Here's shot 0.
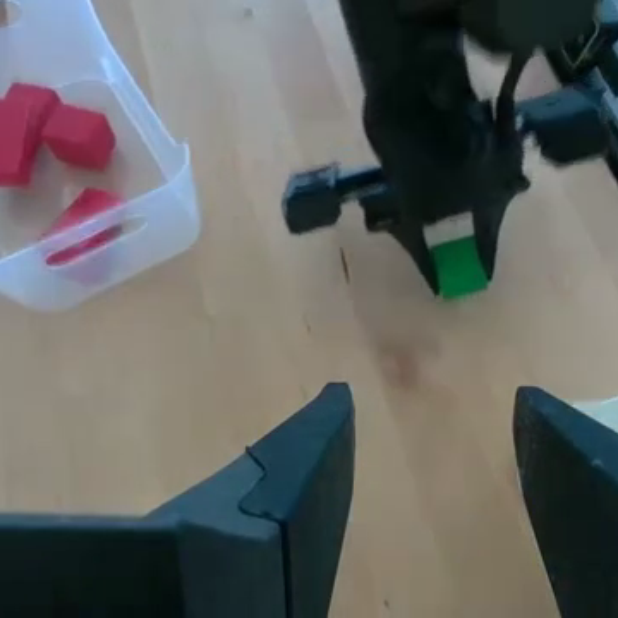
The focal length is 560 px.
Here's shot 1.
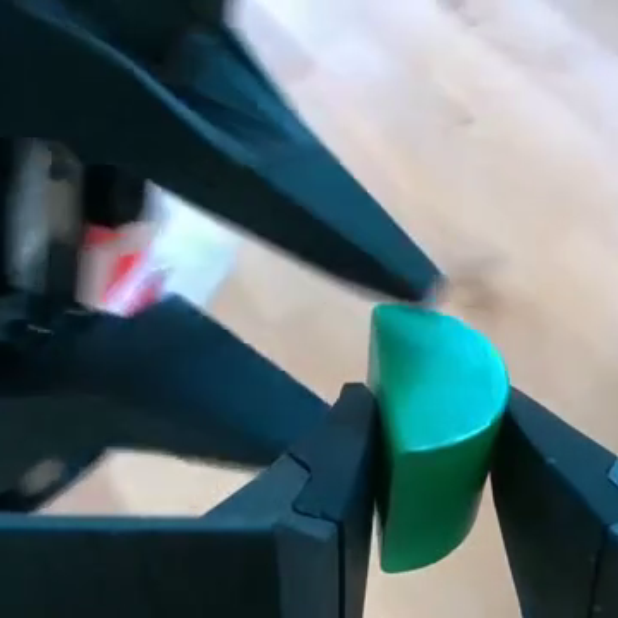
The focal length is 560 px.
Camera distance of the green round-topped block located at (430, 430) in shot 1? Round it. Close to 8 centimetres.
